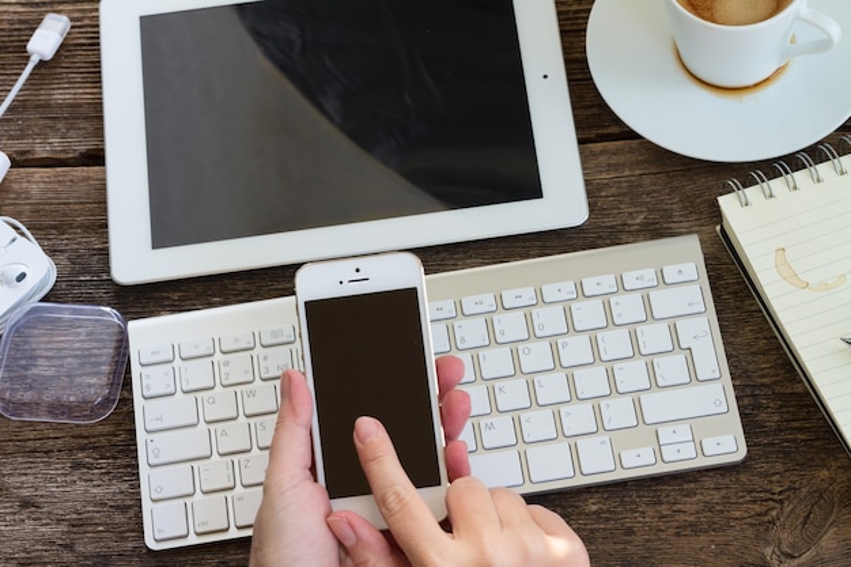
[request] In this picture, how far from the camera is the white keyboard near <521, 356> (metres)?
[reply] Depth: 0.710 metres.
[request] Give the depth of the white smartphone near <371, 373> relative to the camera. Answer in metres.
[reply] I'd estimate 0.666 metres.
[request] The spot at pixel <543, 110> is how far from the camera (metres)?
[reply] Somewhere near 0.745 metres.
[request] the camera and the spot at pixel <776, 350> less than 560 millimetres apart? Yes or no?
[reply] No.
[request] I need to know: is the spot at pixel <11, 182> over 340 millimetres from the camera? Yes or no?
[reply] Yes.
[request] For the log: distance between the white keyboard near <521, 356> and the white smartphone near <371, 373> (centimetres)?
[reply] About 8.3 centimetres apart.
